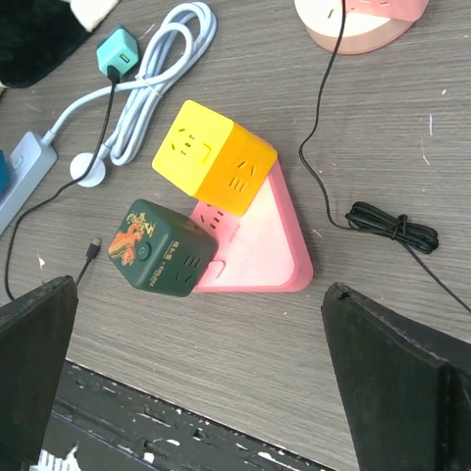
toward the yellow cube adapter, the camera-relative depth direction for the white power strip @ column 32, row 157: closer
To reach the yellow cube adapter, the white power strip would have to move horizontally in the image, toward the right.
